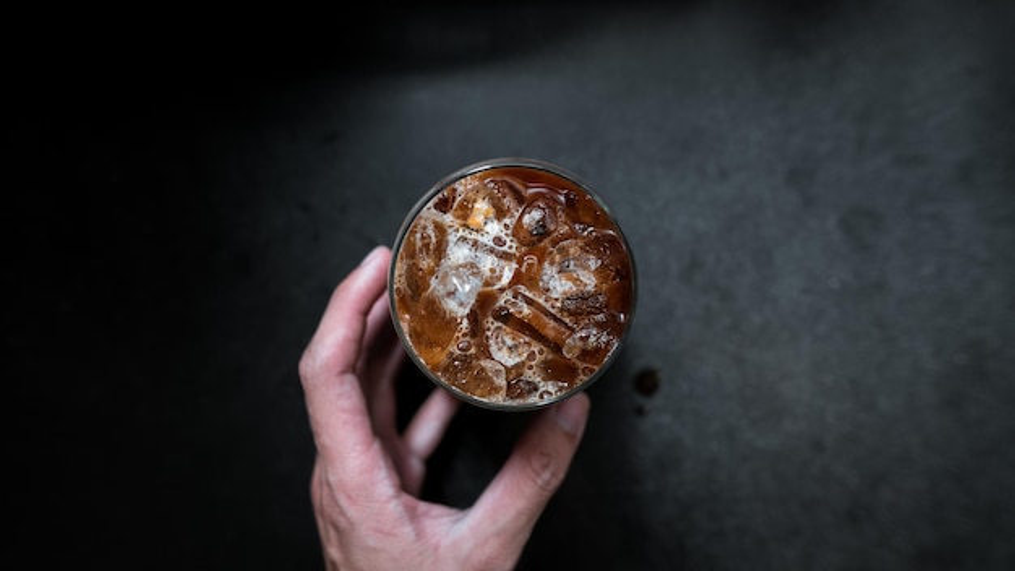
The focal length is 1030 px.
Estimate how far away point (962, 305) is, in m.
0.441
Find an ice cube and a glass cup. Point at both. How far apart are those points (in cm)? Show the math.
Ice cube: pixel (532, 318), depth ≈ 33.8 cm
Glass cup: pixel (511, 284), depth ≈ 33.9 cm
Offset across the image ≈ 1.3 cm
Depth offset = 33.9 − 33.8 = 0.1 cm
Distance = √(offset across the image² + depth offset²) = √(1.3² + 0.1²) = 1.3 cm
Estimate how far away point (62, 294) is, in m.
0.460
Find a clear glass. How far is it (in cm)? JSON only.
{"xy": [417, 213], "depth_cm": 34.1}
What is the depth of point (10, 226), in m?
0.463
